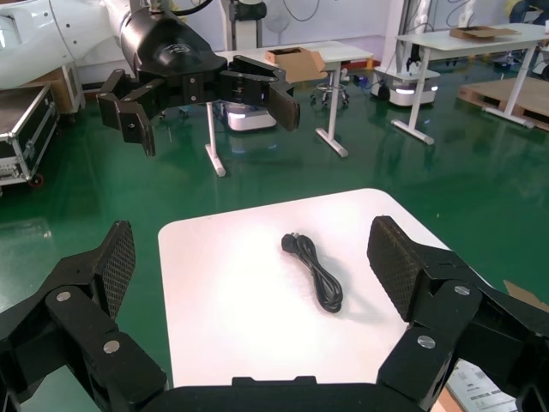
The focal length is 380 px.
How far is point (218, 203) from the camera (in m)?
2.365
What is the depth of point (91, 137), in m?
3.369
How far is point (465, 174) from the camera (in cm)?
251.5
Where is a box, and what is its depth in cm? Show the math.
Location: (298, 60)
Endpoints: (294, 47), (298, 81)
Size in the image = √((298 − 294)² + (81 − 47)²) = 34 px
Physical size ≈ 22.2 cm
Depth = focal length × physical size / size in the image = 380 × 22.2 / 34 = 248.1 cm
